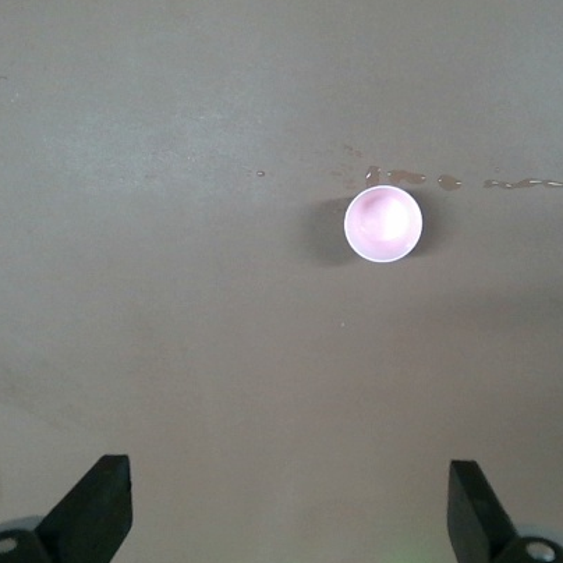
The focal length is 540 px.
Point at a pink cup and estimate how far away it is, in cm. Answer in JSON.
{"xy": [383, 218], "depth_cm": 60.4}
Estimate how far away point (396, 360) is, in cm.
65.4
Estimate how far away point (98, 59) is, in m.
0.600
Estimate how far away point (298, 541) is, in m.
0.713
